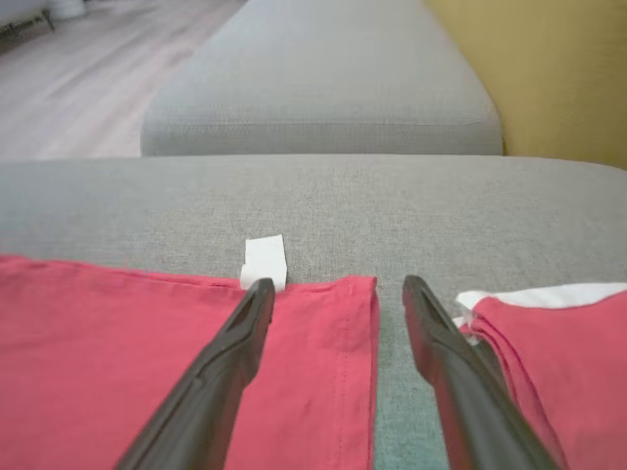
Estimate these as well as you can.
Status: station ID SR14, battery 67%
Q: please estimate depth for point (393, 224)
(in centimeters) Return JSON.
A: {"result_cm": 23.5}
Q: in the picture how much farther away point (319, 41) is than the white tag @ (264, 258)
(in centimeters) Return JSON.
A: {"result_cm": 38.2}
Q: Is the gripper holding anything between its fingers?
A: No, the fingers are open and nothing is clearly held between them.
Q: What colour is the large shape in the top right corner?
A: It is yellow.
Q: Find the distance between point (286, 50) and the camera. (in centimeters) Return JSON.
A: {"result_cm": 56.7}
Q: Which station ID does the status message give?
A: The station ID is SR14.
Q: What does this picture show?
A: Two dark gripper fingers reach towards red fabric lying on a grey padded surface, with a grey cushion-like shape and a yellow one behind.
